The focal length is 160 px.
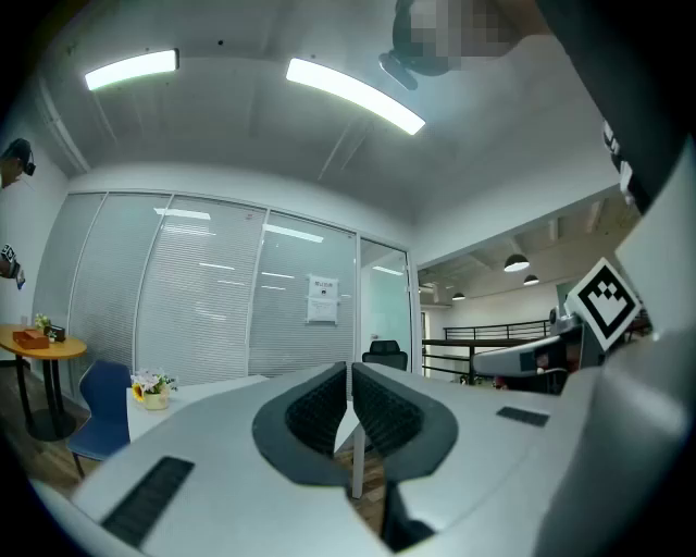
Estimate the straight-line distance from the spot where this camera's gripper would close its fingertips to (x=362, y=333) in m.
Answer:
1.97

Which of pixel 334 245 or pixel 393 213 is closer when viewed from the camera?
pixel 334 245

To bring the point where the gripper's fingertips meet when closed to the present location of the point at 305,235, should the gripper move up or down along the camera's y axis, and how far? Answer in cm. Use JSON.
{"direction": "up", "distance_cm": 57.2}

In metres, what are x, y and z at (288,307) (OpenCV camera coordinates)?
(-0.598, 0.283, 1.590)

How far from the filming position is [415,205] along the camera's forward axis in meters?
2.88

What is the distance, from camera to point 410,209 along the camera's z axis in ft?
9.76

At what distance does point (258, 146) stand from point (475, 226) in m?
3.21

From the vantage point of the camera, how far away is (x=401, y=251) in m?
2.64

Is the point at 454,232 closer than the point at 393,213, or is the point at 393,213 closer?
the point at 454,232

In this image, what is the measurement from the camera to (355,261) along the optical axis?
2.10 m

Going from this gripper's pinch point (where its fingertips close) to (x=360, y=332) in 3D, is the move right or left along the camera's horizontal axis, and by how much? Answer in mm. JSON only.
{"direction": "right", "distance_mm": 141}

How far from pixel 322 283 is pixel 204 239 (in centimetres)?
134.2

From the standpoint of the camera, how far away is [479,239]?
5.460ft

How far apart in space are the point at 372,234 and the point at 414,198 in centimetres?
146.4

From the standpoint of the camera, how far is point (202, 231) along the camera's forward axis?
4.391 ft

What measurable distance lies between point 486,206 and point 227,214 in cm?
305.3

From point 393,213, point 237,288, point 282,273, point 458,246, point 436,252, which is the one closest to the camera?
point 237,288

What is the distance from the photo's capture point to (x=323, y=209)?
2.08m

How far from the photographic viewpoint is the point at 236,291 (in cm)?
139.1

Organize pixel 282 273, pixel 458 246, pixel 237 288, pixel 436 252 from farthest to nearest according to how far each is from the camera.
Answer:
pixel 436 252 → pixel 458 246 → pixel 282 273 → pixel 237 288

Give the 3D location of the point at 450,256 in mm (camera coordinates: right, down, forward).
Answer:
(1475, -334, 2118)

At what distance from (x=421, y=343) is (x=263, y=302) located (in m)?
2.21

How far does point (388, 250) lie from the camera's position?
2.52 metres

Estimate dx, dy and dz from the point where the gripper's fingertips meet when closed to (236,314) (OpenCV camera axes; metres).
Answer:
(-1.046, 0.279, 1.232)

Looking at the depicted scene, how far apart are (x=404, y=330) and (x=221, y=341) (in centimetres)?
227.5

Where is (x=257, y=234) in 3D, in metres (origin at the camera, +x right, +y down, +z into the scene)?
(-0.977, -0.486, 1.603)

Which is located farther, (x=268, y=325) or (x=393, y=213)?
(x=393, y=213)
